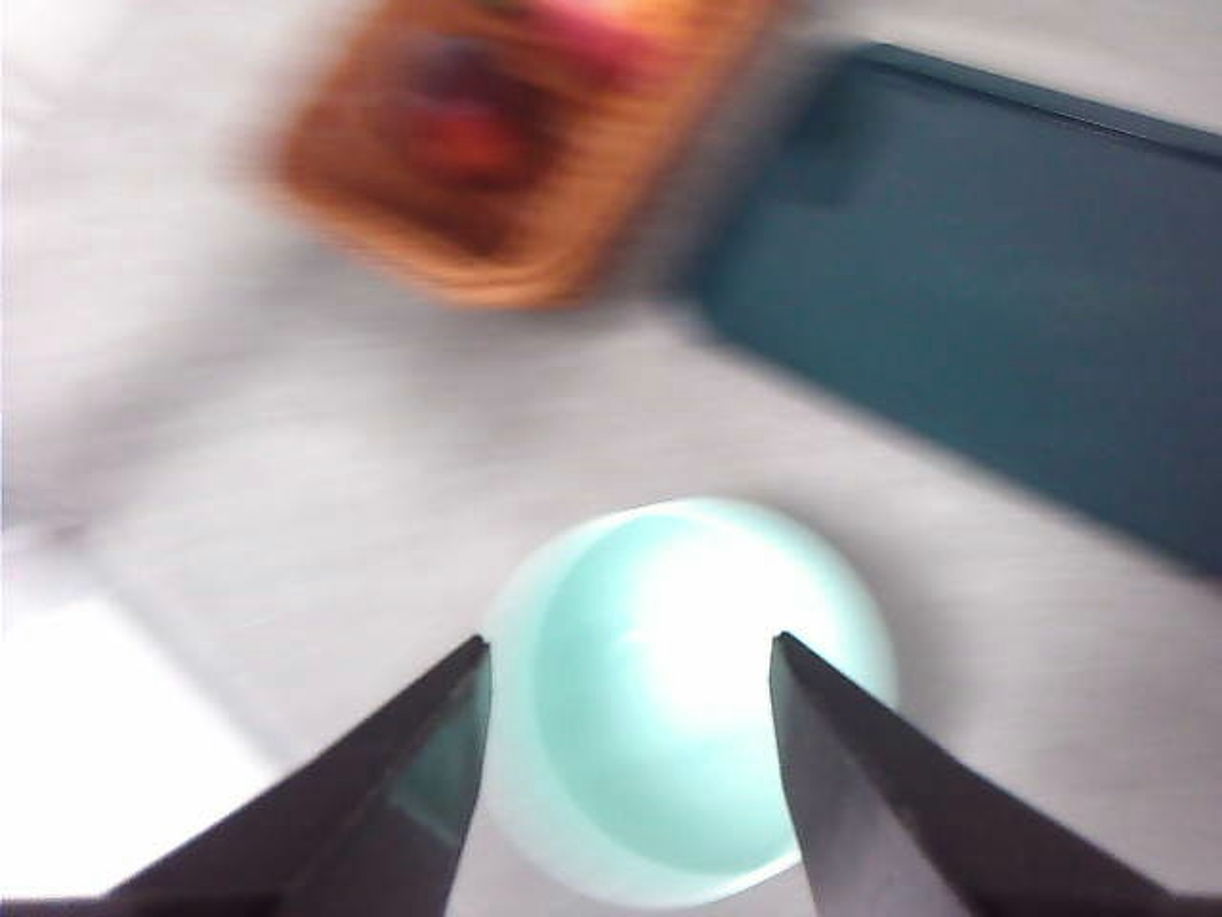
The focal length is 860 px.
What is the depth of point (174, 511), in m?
0.43
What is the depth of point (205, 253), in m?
0.49
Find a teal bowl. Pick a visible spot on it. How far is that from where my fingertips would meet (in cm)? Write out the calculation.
Where the fingertips would meet: at (633, 662), depth ~ 12.3 cm
Teal bowl: at (634, 774), depth ~ 31.2 cm
Ahead = object depth - fingertip depth = 31.2 - 12.3 = 18.9 cm
Right of the fingertips ~ 0.2 cm
Down from the fingertips ~ 8.6 cm
Distance = sqrt(ahead**2 + right**2 + down**2) = sqrt(18.9**2 + 0.2**2 + 8.6**2) = 20.8 cm
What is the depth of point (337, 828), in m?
0.07
